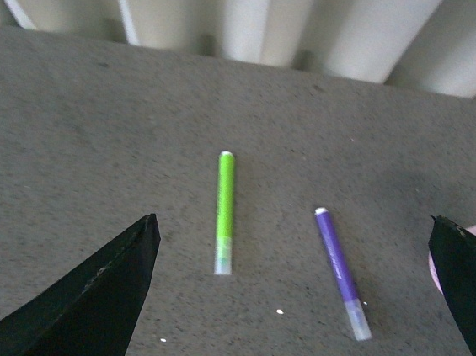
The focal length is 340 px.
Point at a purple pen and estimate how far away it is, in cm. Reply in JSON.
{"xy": [360, 326], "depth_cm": 31.8}
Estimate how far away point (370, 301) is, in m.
0.342
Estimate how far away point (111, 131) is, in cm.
38.3
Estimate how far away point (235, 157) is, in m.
0.392
